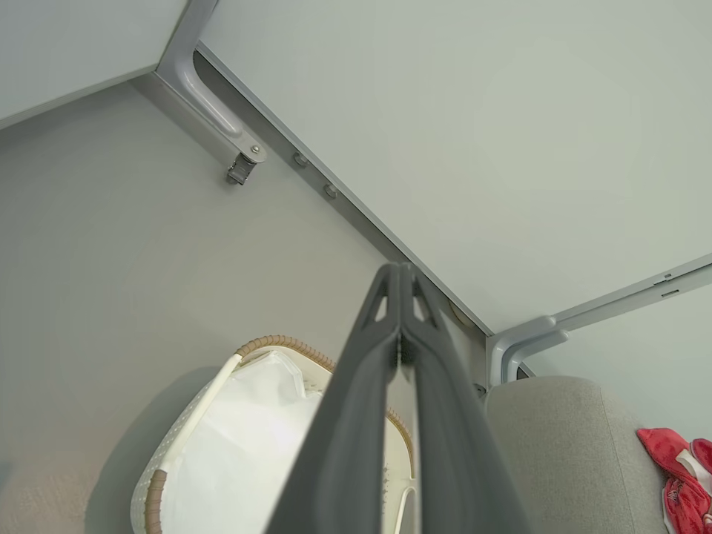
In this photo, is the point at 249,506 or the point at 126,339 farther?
the point at 126,339

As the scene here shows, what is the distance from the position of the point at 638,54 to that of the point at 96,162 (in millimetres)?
801

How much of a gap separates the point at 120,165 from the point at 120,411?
345 millimetres

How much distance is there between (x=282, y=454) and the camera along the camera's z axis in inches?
18.74

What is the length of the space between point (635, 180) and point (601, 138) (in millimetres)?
110

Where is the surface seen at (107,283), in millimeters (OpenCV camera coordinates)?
(-310, 21, 474)

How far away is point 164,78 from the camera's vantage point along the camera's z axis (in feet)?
1.866

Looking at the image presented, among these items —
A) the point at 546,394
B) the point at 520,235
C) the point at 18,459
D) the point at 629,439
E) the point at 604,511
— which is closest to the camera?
the point at 18,459

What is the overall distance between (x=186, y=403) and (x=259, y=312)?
6.65 inches

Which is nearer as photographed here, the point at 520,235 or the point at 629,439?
the point at 629,439

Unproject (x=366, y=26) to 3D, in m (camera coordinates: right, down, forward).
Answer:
(0.016, -0.386, 0.561)

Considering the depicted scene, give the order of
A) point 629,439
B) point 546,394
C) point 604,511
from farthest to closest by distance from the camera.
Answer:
point 546,394, point 629,439, point 604,511

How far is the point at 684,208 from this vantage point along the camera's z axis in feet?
1.960

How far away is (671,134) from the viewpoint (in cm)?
52.9

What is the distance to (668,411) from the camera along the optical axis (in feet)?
3.147

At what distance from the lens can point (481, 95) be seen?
1.895 ft

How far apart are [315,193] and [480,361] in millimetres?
619

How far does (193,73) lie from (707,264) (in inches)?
40.28

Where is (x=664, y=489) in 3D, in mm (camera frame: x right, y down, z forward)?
(461, 336, 490)

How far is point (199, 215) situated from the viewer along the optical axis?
0.601 meters

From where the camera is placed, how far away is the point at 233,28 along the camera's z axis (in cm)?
61.9

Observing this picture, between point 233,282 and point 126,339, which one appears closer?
point 126,339

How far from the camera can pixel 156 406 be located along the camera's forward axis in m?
0.453
